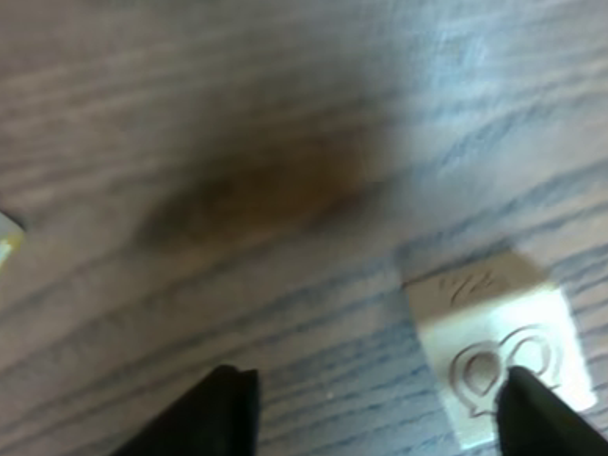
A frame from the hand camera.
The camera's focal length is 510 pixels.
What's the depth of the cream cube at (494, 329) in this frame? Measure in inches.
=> 4.0 inches
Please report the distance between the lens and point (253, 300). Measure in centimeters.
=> 13.7 centimeters
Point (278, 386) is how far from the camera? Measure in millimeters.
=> 141 millimeters
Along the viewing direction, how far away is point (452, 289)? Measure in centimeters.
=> 11.8 centimeters
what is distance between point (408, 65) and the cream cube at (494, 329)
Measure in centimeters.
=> 6.5 centimeters
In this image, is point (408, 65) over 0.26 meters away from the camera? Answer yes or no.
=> no
